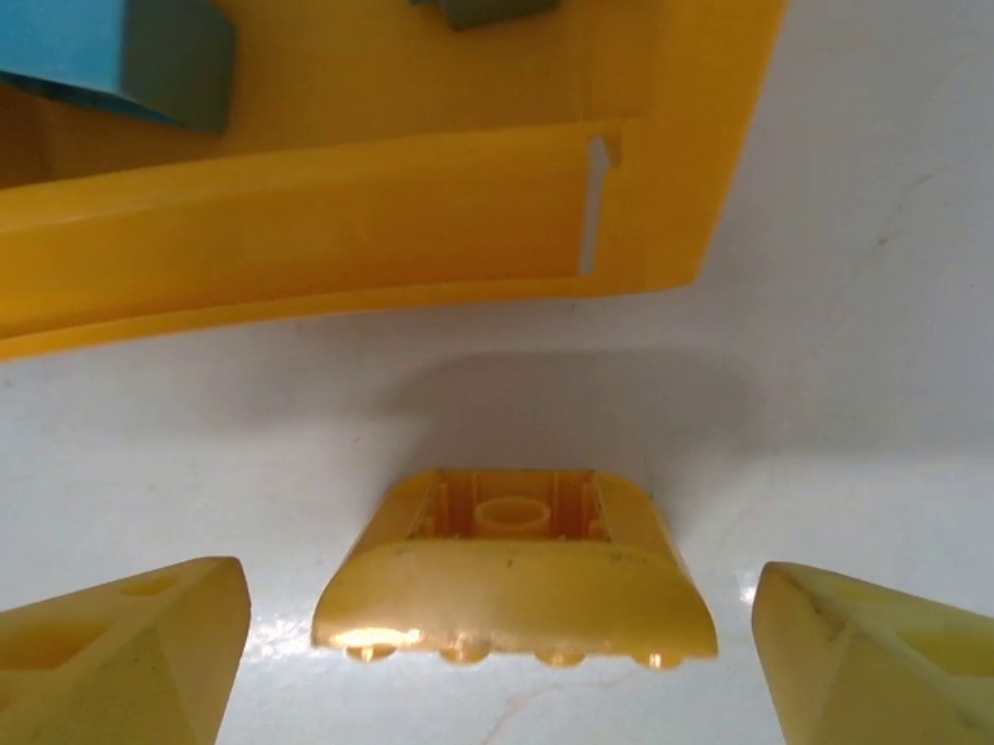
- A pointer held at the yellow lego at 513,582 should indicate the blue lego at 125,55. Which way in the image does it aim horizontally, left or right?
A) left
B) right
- A) left
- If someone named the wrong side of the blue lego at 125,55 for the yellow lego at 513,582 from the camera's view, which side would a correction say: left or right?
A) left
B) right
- B) right
